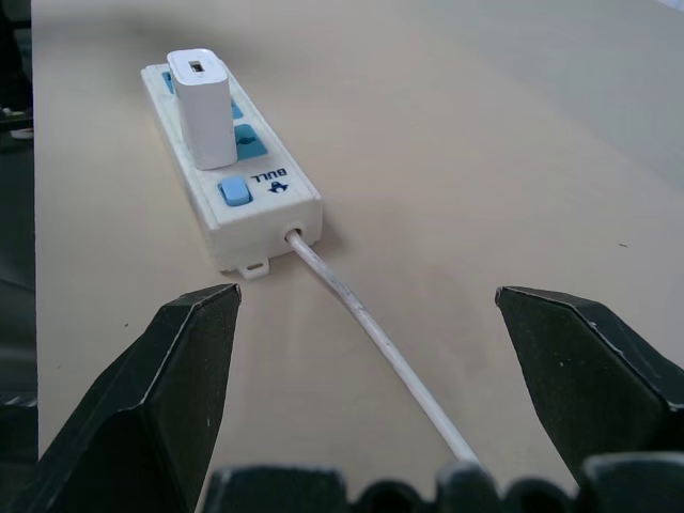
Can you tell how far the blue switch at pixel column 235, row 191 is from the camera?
Around 18.8cm.
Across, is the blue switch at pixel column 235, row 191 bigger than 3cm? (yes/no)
No
